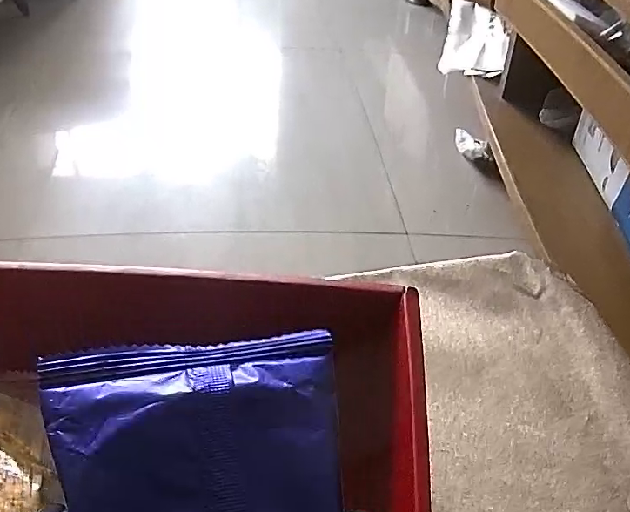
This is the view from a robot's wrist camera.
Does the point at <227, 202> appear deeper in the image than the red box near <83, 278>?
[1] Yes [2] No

[1]

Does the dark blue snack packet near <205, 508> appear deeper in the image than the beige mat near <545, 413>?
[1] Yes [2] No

[2]

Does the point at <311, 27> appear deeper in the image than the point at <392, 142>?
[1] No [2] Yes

[2]

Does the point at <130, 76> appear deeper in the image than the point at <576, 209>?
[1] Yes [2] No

[1]

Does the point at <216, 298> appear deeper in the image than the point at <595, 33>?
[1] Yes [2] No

[2]

